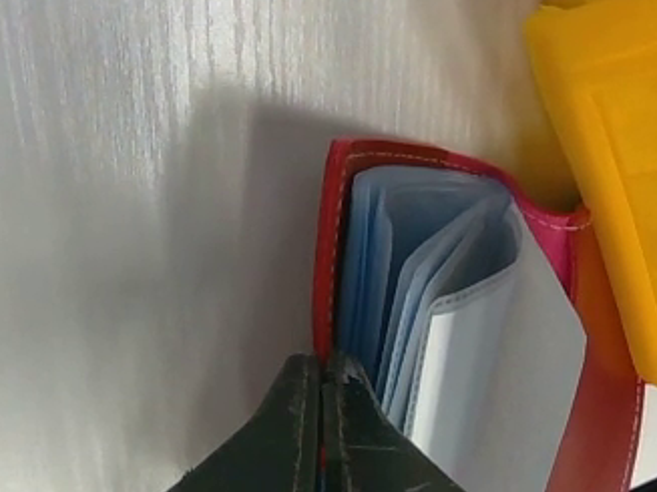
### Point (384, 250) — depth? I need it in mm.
151 mm

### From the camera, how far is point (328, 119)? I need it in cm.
16.5 cm

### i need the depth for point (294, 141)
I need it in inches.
6.4 in

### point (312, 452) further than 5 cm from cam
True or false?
true

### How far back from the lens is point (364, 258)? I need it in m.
0.155 m

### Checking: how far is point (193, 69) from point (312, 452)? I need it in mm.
80 mm

